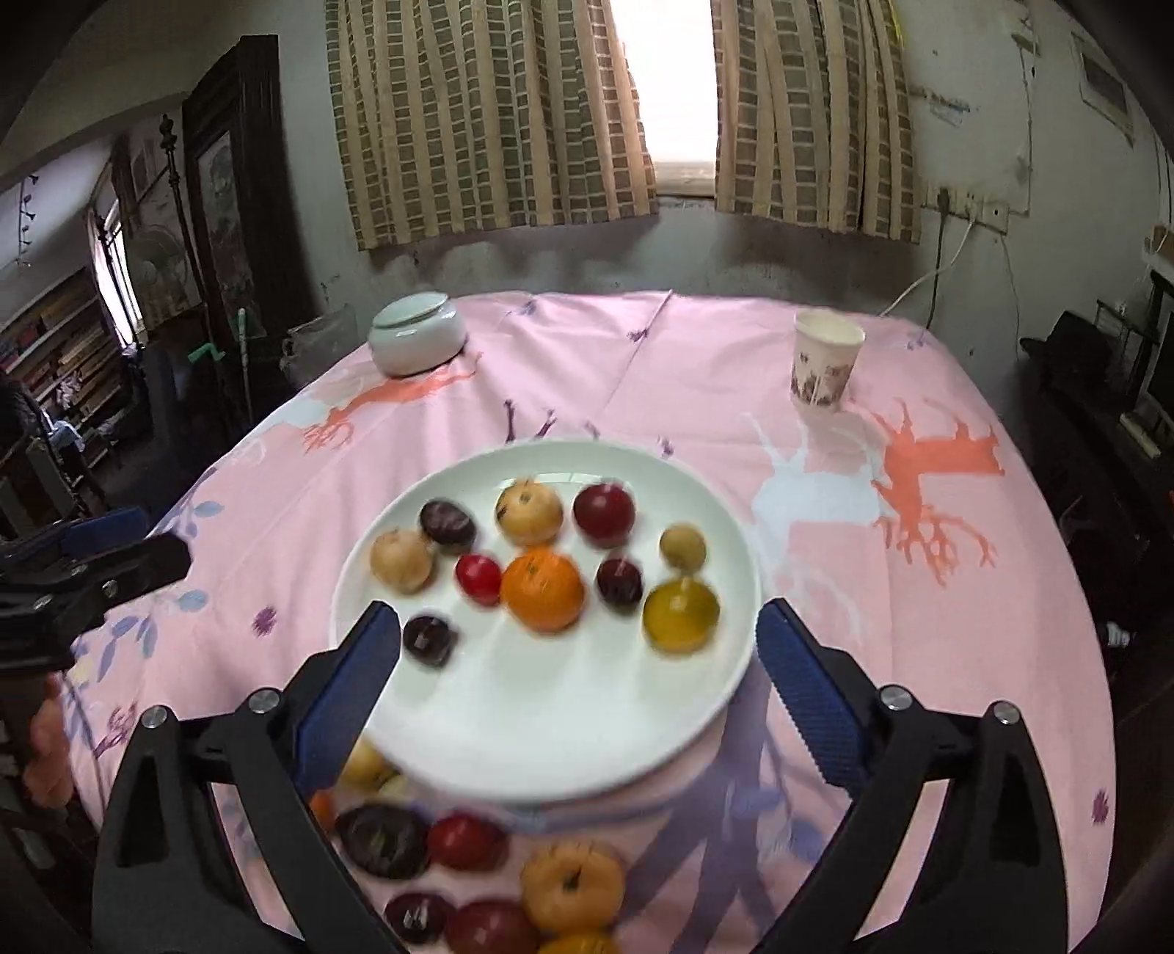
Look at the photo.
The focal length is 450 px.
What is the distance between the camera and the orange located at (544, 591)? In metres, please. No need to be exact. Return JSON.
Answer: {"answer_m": 0.24}
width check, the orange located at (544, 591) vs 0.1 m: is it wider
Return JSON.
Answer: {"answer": false}
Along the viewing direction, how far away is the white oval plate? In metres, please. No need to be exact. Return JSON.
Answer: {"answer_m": 0.21}
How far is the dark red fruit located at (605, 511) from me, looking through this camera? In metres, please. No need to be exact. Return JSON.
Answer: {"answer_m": 0.28}
